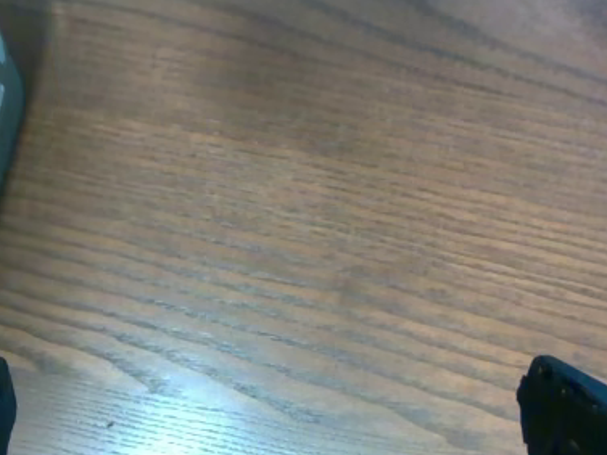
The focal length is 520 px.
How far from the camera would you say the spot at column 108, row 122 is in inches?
10.8
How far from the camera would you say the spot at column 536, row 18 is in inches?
11.5
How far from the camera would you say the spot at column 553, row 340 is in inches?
11.4
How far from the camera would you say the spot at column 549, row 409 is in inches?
3.4
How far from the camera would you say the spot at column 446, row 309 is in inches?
11.2
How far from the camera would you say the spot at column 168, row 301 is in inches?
10.8
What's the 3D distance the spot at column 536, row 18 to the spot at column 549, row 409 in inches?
10.5
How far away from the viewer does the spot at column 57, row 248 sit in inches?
10.7
